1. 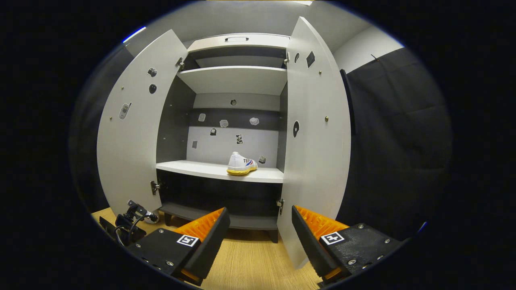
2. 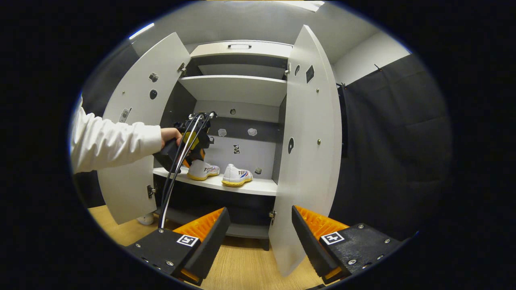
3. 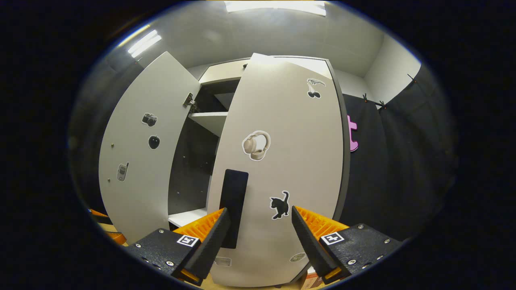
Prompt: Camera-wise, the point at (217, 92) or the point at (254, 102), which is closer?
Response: the point at (254, 102)

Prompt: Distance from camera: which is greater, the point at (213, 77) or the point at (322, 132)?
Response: the point at (213, 77)

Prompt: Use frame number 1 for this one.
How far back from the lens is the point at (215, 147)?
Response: 65.7 centimeters

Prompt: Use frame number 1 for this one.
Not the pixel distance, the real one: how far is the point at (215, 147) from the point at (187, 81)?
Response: 42.1 centimeters

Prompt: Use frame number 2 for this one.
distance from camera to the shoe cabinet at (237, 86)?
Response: 49.3 centimeters

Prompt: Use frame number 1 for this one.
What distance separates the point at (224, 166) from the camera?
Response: 58.7 centimeters

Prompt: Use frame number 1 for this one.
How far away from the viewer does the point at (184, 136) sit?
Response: 59.6 centimeters

